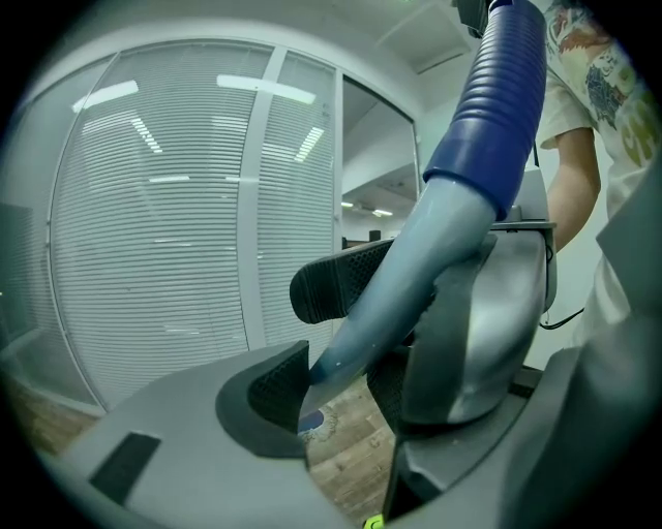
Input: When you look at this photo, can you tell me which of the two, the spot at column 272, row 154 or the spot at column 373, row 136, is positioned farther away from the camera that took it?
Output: The spot at column 373, row 136.
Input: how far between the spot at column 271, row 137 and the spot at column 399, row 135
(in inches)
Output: It comes to 81.0 in.
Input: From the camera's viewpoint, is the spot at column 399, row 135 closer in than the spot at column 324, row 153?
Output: No.
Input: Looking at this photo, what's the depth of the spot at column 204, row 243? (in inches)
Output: It's 21.2 in away.
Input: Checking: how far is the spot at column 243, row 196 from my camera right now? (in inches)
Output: The camera is 23.4 in from the spot at column 243, row 196.
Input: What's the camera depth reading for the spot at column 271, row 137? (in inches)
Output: It's about 24.1 in away.
